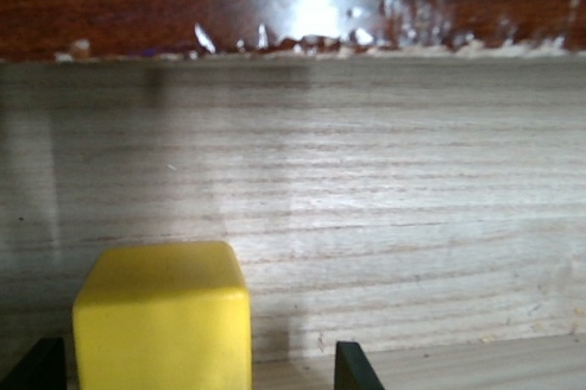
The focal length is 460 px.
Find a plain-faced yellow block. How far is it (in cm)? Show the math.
Pixel: (162, 310)
Edge pixels: (77, 354), (250, 339)
Apparent size = sqrt((250 - 77)^2 + (354 - 339)^2) = 174 px
Actual size: about 4.9 cm
Distance = focal length * actual size / apparent size = 460 * 4.9 / 174 = 13.0 cm
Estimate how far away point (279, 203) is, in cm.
17.5
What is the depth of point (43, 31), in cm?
7.7
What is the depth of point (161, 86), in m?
0.162
